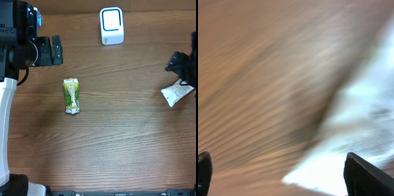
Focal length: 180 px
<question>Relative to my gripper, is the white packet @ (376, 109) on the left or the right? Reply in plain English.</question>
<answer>Relative to the end effector, the white packet @ (376, 109) falls on the right.</answer>
